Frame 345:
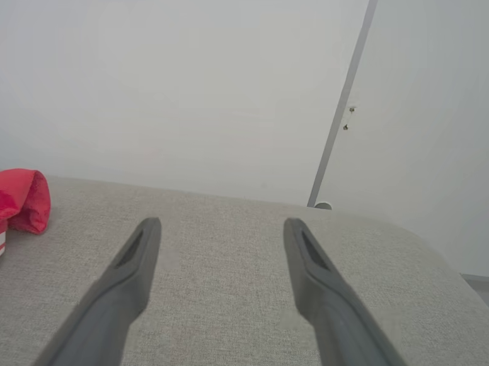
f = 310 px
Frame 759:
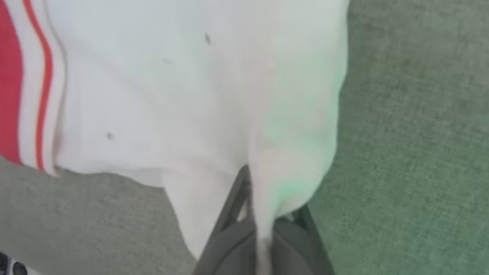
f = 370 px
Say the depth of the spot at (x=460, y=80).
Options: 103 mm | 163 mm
103 mm

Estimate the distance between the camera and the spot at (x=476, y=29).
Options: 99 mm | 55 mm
99 mm

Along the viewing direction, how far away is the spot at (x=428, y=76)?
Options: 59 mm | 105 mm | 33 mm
105 mm

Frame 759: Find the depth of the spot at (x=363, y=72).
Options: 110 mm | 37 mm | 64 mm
110 mm

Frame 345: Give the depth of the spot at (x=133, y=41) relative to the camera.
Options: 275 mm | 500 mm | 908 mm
500 mm

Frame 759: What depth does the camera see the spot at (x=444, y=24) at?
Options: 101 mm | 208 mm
101 mm

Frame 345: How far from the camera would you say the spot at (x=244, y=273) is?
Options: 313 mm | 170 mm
313 mm

